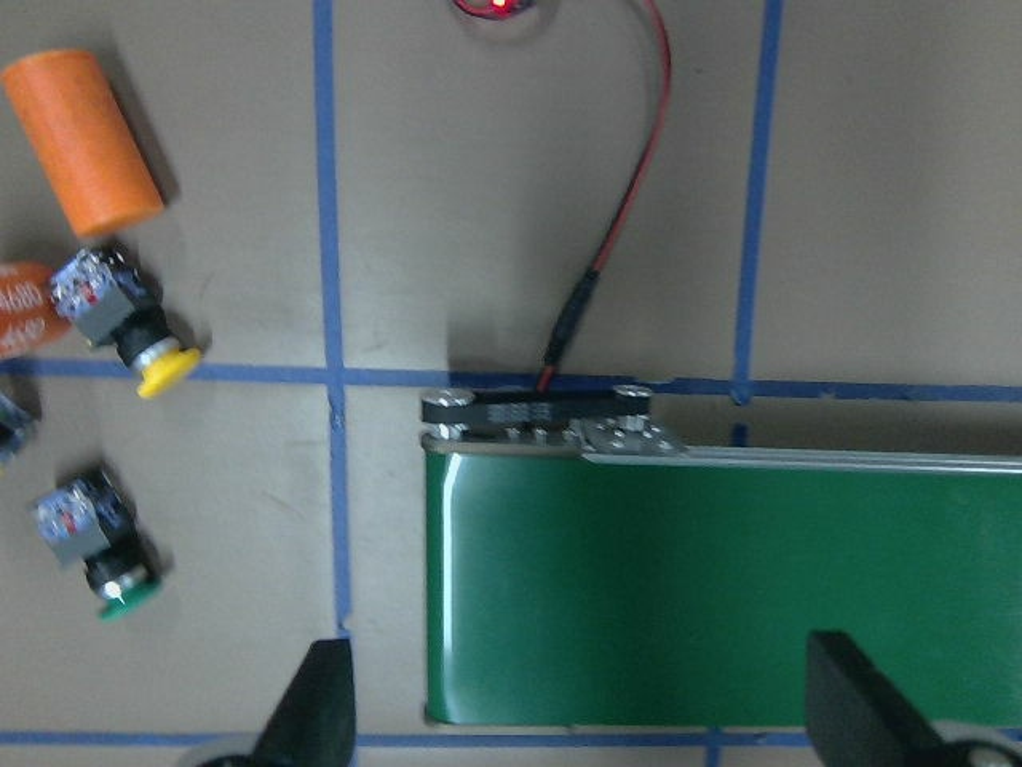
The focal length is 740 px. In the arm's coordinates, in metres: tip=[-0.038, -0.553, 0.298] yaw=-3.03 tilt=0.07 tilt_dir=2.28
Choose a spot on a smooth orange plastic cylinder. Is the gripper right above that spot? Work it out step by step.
Smooth orange plastic cylinder: at (58, 88)
Where the gripper would land: (526, 428)
Error right in the image ≈ -0.223 m
Error up in the image ≈ 0.172 m
Image right, in the arm's axes = (cos(yaw), sin(yaw)) = (cos(-3.03), sin(-3.03)) = (-0.994, -0.111)
Image up, in the arm's axes = (-sin(yaw), cos(yaw)) = (0.111, -0.994)
Move = error right × image right + error up × image up = -0.223 × (-0.994, -0.111) + 0.172 × (0.111, -0.994) = (0.241, -0.146) m
New position = tip + move = (-0.038, -0.553) + (0.241, -0.146) = (0.203, -0.699) m
Distance to move = √(0.241² + (-0.146)²) = 0.282 m
Lined up (within 0.02 m)? 0.282 ≥ 0.02, so no
